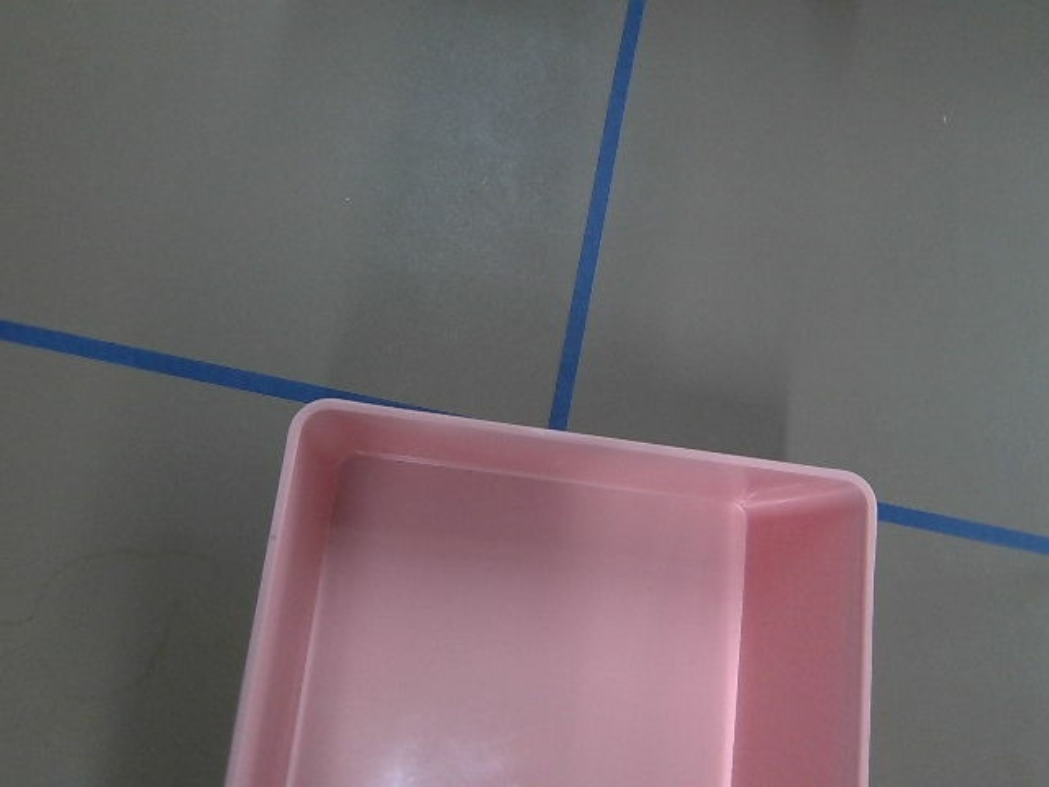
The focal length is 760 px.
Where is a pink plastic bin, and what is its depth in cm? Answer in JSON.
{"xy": [500, 605], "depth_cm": 38.9}
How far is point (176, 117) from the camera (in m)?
0.409
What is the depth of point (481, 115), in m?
0.436
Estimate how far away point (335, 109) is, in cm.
42.3
